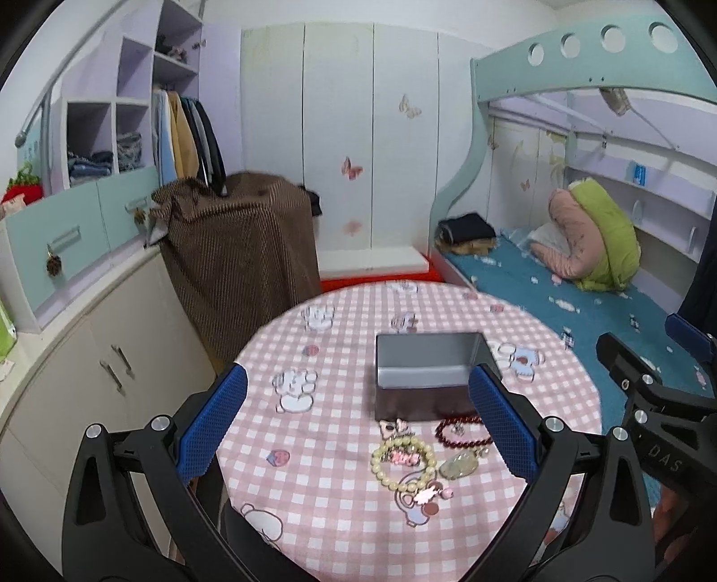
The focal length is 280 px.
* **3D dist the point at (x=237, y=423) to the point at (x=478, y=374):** 31 centimetres.
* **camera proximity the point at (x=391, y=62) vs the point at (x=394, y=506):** The point at (x=394, y=506).
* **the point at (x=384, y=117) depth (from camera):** 135 centimetres.
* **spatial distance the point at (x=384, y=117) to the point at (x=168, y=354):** 157 centimetres.
